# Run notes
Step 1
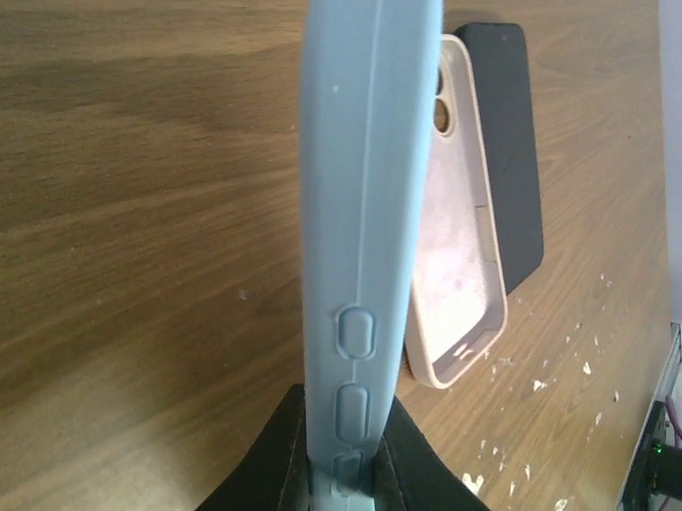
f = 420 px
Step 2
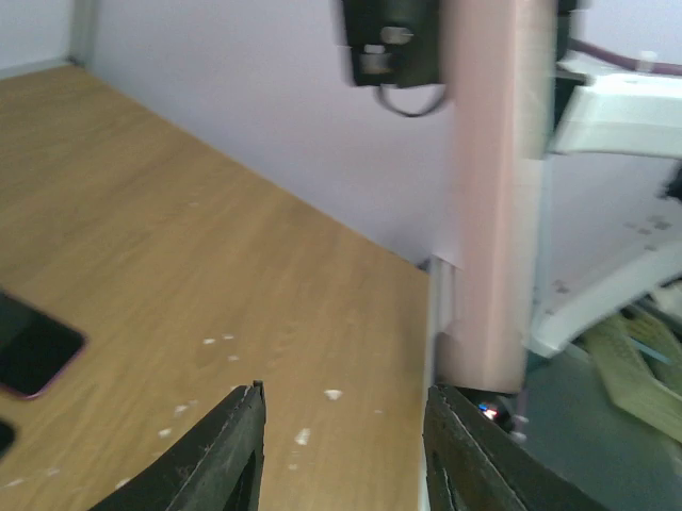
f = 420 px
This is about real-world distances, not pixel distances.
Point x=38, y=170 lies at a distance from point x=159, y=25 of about 0.338 m.
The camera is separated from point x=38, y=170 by 0.488 m.
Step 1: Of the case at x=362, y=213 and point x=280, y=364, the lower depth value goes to the case at x=362, y=213.
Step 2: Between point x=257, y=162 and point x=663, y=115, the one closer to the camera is point x=663, y=115.
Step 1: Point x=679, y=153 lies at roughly 0.625 m from the camera.
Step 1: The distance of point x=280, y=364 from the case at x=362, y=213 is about 0.103 m.
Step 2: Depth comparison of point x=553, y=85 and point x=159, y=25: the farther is point x=159, y=25.
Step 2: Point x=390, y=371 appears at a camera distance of 0.545 m.
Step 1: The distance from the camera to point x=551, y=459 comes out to 0.319 m.
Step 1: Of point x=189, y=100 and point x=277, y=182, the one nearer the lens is point x=189, y=100.
